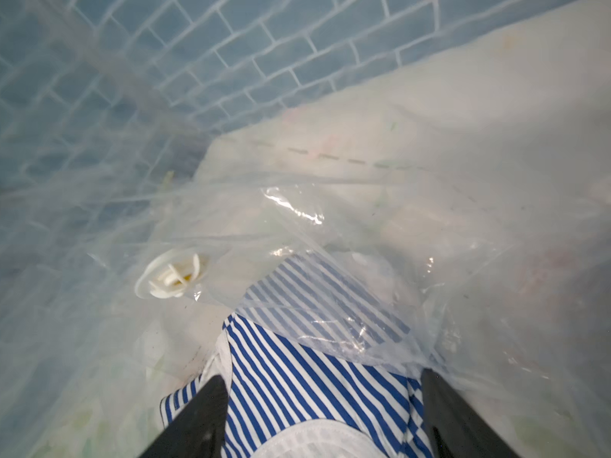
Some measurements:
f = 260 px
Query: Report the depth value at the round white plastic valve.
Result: 446 mm
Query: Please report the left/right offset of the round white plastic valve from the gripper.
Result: left: 261 mm
